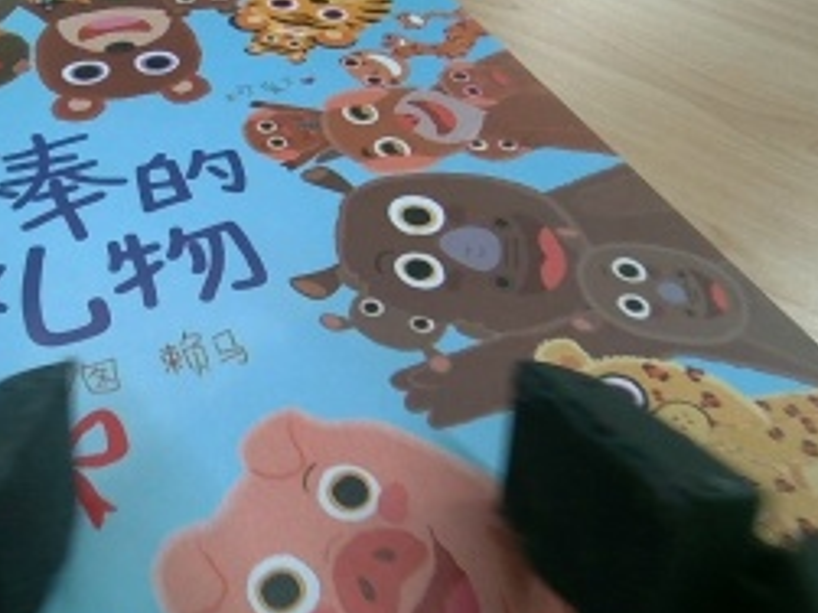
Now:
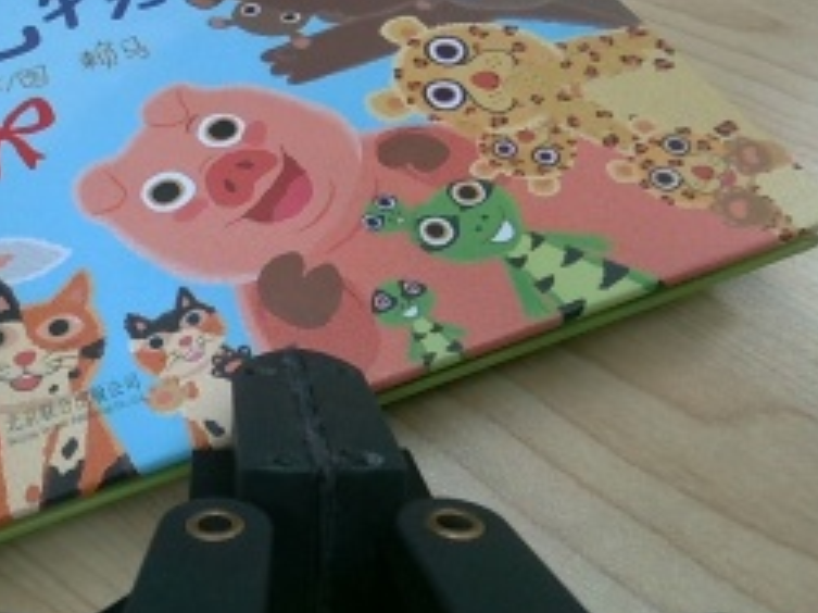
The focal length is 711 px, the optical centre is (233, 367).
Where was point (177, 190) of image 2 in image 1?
[296, 590]
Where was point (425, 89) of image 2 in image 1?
hidden
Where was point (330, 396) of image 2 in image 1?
out of view
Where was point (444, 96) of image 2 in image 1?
hidden
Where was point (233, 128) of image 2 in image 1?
[364, 491]
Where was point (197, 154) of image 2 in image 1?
[319, 530]
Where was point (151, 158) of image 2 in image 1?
[258, 528]
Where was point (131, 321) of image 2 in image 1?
out of view
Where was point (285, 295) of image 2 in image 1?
out of view
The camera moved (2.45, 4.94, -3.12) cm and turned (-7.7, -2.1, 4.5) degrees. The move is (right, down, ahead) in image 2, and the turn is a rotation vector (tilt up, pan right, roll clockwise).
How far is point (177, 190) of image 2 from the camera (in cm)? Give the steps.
Same point in image 1: (296, 590)
Lens distortion: small
With the camera's turn undone = (296, 590) rotated by (7.7, 2.1, -4.5) degrees = (333, 483)
Disparity in y = 483 - 190 = 293 px
Pixels from centre = 483 - 367 = 116 px
Depth = (focal length × move down - pixels from centre × move ahead) / disparity = (711 × 4.94 - 116 × (-3.12)) / 293 = (3512.34 - (-361.92)) / 293 = 3874.26 / 293 = 13.2 cm
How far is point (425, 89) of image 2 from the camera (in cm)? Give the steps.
Same point in image 1: hidden, so can't triangulate
Depth by eye ≈ 14.0 cm
